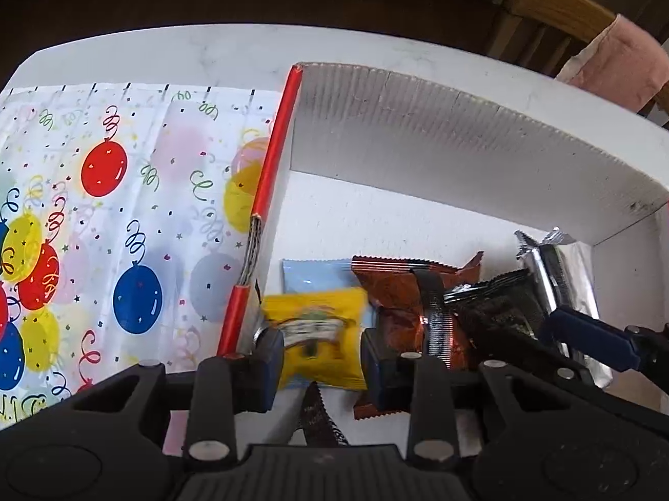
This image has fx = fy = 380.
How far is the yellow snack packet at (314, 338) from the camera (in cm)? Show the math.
Actual span ≈ 4.8 cm
Edges: (314, 292), (314, 380)
Span in the image = 380 - 292 = 88 px
Distance from the camera = focal length · actual span / span in the image = 380 · 4.8 / 88 = 20.7 cm
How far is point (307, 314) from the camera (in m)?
0.20
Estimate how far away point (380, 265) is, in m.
0.22
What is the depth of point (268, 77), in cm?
30.1
